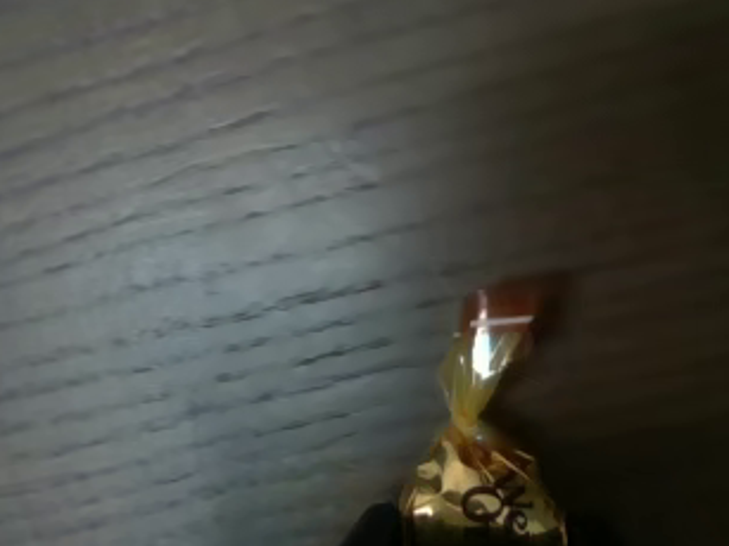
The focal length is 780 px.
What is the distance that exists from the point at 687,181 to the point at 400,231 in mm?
37

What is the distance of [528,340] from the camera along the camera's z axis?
95 millimetres

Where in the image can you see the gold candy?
[487,506]

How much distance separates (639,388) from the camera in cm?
9.5

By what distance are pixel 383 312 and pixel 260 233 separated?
18 millimetres

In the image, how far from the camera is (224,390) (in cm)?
10.3

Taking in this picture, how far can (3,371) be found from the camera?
4.25 inches

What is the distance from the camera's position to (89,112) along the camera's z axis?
10.5 centimetres

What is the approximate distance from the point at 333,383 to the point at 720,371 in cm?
5.0

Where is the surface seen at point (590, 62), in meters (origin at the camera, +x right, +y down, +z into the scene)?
(0.028, -0.026, 0.094)

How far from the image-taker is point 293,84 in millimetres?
100

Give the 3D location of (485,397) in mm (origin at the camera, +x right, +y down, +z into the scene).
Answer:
(15, 15, 92)

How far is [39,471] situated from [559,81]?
3.26 inches

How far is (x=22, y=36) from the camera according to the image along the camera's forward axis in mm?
105

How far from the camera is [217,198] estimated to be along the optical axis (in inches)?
4.04
